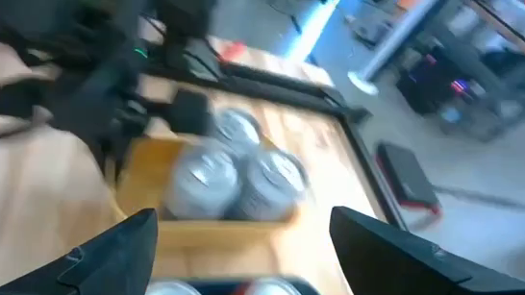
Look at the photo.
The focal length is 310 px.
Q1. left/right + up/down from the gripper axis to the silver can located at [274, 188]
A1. Right: 3.8 cm, then down: 6.5 cm.

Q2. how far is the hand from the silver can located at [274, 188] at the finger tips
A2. 19.3 cm.

